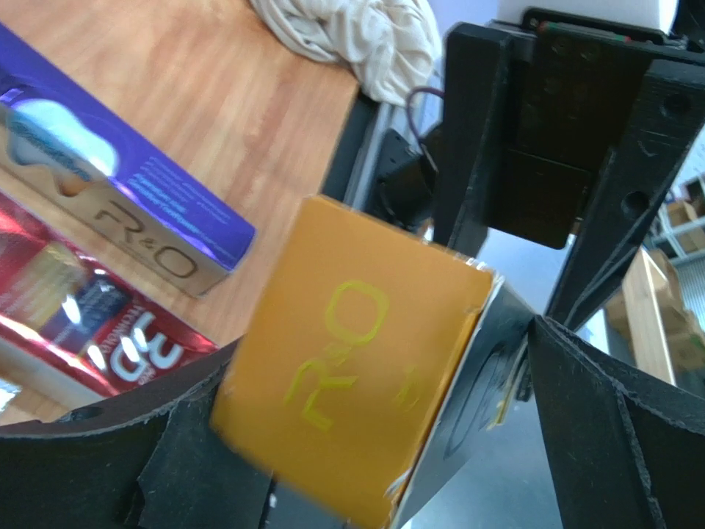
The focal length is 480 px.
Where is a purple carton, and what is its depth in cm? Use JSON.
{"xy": [17, 111], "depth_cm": 23.0}
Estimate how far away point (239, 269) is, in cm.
34.8
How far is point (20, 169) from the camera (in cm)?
25.6
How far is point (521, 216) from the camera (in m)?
0.218
